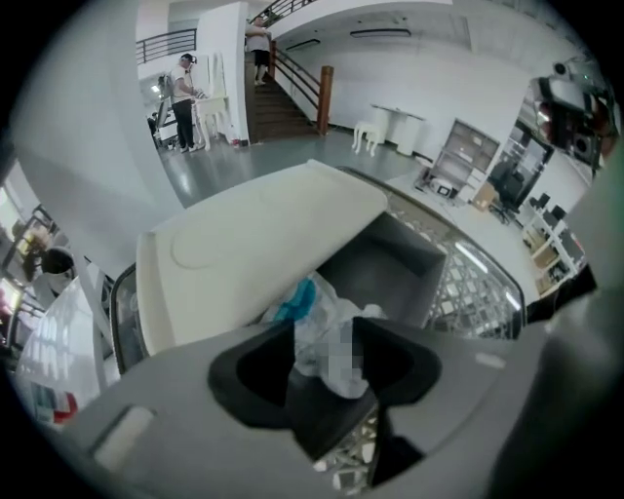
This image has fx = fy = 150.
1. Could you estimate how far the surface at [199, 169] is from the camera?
4.0 ft
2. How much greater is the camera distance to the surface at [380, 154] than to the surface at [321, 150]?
0.8 ft
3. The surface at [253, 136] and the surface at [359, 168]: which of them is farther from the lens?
The surface at [253, 136]
